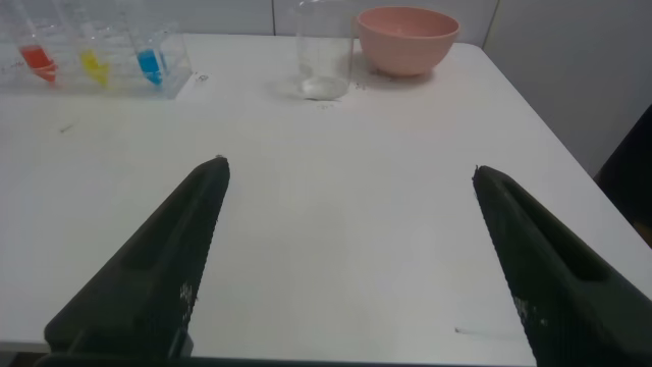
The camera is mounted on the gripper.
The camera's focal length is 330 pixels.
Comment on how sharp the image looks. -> The image is somewhat soft and low in resolution, though the main objects can still be made out.
Checking: how far is point (578,198) from my camera right now (inches)? -> Point (578,198) sits 12.7 inches from the camera.
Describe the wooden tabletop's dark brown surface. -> The tabletop surface is actually white, not dark brown.
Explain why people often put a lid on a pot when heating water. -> A lid traps heat and steam, so the water comes to the boil faster and uses less energy.
Find the real distance, not the image one, between point (192,74) and point (200,174). I need it in inches. -> A string stretched from point (192,74) to point (200,174) would measure 18.0 inches.
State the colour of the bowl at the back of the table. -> The bowl is pink.
Estimate the distance from the camera to the blue tube near (150,64). I need it in inches. -> The z-distance from the camera to the blue tube near (150,64) is 16.6 inches.
